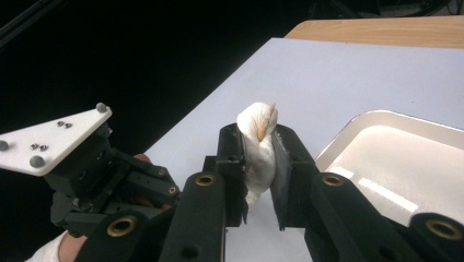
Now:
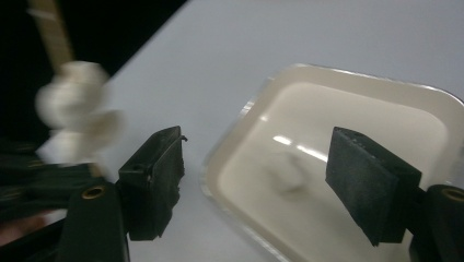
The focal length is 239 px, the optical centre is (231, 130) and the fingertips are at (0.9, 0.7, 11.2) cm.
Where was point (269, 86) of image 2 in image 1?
[351, 127]
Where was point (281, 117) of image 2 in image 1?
[360, 155]
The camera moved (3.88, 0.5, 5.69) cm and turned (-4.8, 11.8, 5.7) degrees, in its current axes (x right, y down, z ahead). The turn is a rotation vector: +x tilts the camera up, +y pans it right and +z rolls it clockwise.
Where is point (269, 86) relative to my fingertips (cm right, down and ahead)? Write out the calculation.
Match in image 1: (351, 127)
Lens distortion: small
Without the rotation = (351, 127) rotated by (4.8, -11.8, -5.7) degrees = (293, 99)
Disparity in x = 293 - 269 = 24 px
Pixels from centre = 293 - 231 = 62 px
Depth = (focal length × move right - pixels from centre × move ahead) / disparity = (239 × 3.88 - 62 × 5.69) / 24 = (927.32 - 352.78) / 24 = 574.54 / 24 = 23.9 cm
Right of the camera = (x - centre x) × depth / focal length = (269 - 231) × 23.9 / 239 = 3.8 cm
Down from the camera = (y - centre y) × depth / focal length = (86 - 130) × 23.9 / 239 = -4.4 cm
From the fingertips = (right, down, depth) - fingertips = (3.8, -4.4, 23.9) - (0.9, 0.7, 11.2) = (2.9, -5.1, 12.7) cm
Between the fingers? no
